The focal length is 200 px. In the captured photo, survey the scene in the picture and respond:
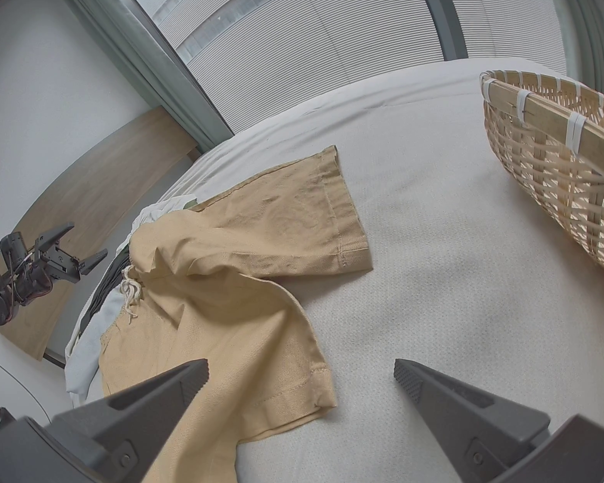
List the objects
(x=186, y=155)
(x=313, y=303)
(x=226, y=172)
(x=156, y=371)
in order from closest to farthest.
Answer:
1. (x=313, y=303)
2. (x=156, y=371)
3. (x=226, y=172)
4. (x=186, y=155)

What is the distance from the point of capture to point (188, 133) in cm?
117.6

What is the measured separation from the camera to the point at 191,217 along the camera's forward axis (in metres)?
0.370

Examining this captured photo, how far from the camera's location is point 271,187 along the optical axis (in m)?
0.286

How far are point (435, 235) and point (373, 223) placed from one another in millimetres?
50

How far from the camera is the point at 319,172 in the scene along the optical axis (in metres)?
0.238

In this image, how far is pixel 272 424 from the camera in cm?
9.0

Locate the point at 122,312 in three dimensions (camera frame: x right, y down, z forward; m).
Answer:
(-0.356, 0.131, 0.293)

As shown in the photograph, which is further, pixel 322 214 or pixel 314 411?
pixel 322 214

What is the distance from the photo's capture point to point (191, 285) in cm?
17.5

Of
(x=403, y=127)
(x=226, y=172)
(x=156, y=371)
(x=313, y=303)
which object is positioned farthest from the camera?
(x=226, y=172)

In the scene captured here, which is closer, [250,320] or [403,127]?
[250,320]

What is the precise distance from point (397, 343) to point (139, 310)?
1.236 feet

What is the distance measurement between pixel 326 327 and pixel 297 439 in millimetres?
71

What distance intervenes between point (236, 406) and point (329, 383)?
0.209ft

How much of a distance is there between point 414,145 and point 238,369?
283mm

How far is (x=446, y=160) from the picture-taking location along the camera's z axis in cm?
17.0

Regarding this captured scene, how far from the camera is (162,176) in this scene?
39.69 inches

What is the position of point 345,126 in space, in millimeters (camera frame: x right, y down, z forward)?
(82, -218, 350)

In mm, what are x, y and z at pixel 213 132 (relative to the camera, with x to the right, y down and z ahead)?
(-573, -719, 1166)

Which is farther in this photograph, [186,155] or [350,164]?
[186,155]

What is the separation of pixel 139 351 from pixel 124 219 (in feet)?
3.072

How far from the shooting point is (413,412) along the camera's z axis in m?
0.067
